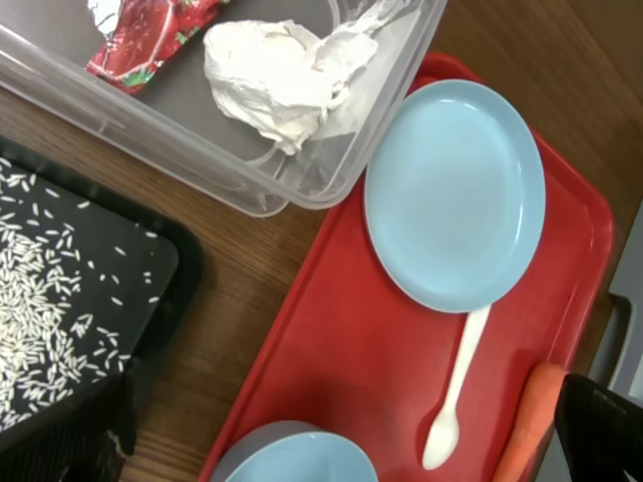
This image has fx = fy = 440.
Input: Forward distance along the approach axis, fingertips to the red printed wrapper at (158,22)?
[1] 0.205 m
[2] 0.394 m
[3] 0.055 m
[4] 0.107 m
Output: 1
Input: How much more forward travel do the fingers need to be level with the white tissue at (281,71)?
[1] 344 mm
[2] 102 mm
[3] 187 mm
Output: 3
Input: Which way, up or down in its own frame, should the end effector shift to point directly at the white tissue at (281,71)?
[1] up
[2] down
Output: 1
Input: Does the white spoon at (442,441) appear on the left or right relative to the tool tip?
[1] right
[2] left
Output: 1
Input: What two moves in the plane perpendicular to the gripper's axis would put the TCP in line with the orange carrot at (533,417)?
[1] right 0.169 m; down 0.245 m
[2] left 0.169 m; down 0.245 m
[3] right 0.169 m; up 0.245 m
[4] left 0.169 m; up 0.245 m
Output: 1
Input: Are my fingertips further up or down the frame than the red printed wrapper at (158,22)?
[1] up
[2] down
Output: 2
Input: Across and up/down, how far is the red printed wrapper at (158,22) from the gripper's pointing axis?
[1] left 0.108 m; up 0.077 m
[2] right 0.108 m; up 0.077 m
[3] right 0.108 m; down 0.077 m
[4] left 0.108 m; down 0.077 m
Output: 1
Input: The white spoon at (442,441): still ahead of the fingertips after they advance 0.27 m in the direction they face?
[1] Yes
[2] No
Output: 2
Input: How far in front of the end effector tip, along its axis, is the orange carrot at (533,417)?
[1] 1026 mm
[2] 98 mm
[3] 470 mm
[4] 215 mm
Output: 4
